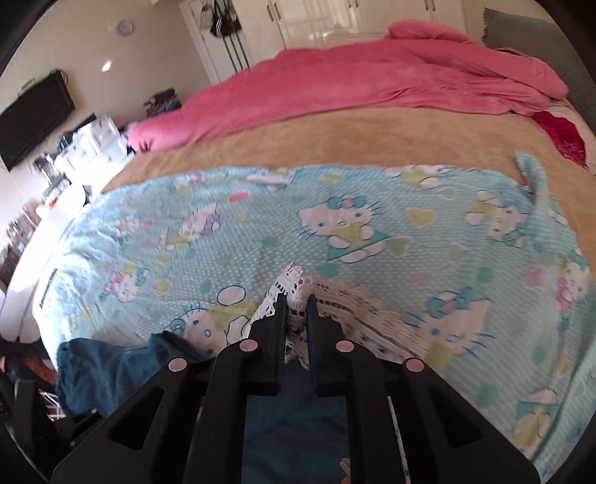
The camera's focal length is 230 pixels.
The depth at the tan blanket at (335, 141) is 0.408 meters.
A string stretched from the pink duvet at (354, 82) to point (458, 257) would measure 0.529 meters.
The camera sees the pink duvet at (354, 82) at a depth of 0.481 meters.
The range from the camera to point (158, 105) is 1.686 meters.
Comparing point (407, 220) and point (134, 137), the smaller distance from the camera belongs to point (407, 220).
The distance from the camera to point (289, 146) comes out to 0.435 meters.
The segment joining the tan blanket at (335, 141) and point (407, 220) has a length of 0.240 meters.
